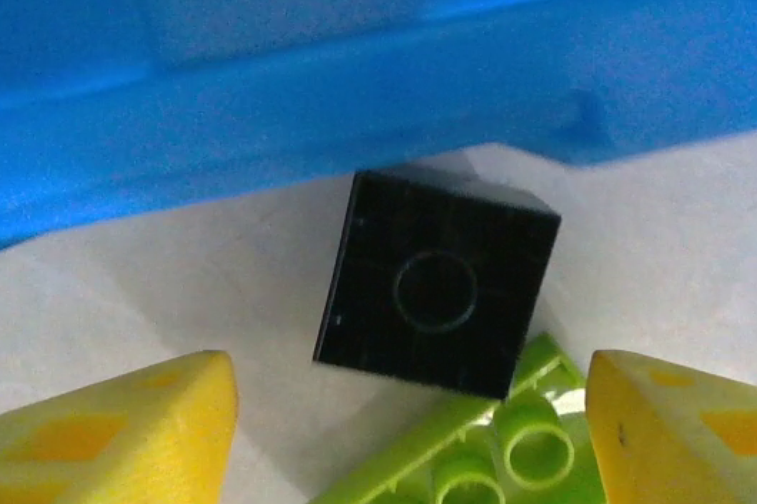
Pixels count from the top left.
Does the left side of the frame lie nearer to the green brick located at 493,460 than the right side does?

no

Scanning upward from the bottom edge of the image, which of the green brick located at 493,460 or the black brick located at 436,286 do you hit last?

the black brick

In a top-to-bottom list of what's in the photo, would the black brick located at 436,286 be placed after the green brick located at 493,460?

no

